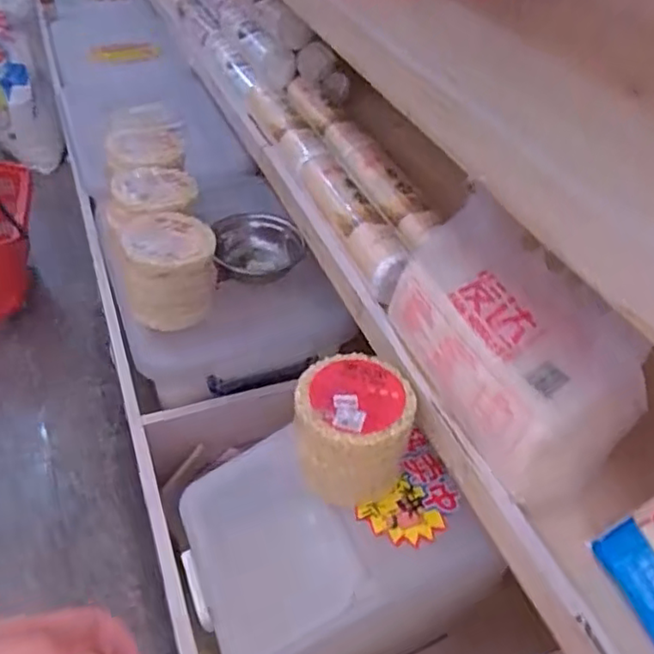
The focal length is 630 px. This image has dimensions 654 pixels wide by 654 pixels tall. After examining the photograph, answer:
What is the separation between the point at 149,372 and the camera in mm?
852

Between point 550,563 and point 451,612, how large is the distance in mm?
262

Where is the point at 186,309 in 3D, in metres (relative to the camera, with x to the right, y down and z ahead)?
(-0.182, -0.022, 0.817)

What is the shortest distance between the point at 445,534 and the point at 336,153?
538 millimetres

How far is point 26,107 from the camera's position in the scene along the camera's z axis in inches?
97.60

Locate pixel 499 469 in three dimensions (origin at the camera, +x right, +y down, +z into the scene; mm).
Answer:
(145, 120, 526)

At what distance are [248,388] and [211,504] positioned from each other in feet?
0.702

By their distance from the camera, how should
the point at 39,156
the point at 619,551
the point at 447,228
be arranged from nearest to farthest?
the point at 619,551 < the point at 447,228 < the point at 39,156

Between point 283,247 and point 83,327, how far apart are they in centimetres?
114.1

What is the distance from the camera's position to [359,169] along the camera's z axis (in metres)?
0.863

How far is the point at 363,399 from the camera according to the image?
2.029 ft

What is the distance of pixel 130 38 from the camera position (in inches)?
77.22

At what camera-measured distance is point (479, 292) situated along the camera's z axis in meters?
0.588

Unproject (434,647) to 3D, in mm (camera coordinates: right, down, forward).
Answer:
(135, 403, 790)

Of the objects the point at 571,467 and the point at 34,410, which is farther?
the point at 34,410

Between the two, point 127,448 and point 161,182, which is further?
point 127,448

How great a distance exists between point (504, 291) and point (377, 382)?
15.2 centimetres

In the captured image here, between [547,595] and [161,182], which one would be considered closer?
[547,595]

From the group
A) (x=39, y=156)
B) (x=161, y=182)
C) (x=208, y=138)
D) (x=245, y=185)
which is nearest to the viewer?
(x=161, y=182)

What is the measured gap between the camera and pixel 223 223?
3.155ft

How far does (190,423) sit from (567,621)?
524 mm

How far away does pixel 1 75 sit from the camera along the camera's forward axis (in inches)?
94.93

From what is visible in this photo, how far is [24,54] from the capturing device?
226.9 cm
